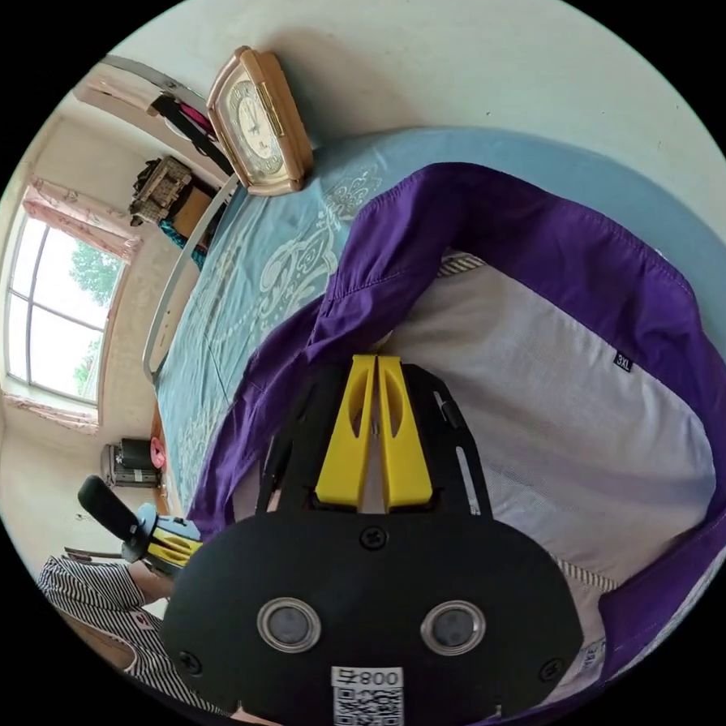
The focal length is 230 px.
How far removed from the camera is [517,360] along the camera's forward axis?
0.389 ft

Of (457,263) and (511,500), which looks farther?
(457,263)

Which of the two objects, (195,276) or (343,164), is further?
(195,276)

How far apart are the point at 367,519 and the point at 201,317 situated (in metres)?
0.584

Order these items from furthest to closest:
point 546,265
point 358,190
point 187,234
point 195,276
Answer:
point 195,276 > point 187,234 > point 358,190 > point 546,265

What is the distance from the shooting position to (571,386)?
0.318 ft

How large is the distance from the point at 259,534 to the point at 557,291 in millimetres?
186

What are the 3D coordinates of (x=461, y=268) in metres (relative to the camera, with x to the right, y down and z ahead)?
(0.072, -0.070, 0.149)

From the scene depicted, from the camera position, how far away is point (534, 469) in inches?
3.78

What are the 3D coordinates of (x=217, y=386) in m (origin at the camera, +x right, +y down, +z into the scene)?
(-0.241, 0.039, 0.333)

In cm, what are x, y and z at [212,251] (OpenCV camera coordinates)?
(-45.7, -33.4, 55.4)

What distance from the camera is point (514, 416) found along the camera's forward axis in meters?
0.113

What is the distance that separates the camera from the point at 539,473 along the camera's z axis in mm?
93

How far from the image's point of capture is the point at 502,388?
0.121m

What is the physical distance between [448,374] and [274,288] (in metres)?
0.258

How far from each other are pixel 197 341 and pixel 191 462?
265mm

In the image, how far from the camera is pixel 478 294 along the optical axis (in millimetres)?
140

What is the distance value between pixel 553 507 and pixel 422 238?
0.586ft

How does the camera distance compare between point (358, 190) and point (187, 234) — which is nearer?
point (358, 190)

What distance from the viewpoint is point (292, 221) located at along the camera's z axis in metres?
0.315

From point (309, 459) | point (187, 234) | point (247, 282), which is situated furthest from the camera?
point (187, 234)

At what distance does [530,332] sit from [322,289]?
0.197 meters

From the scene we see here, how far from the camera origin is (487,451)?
111 mm
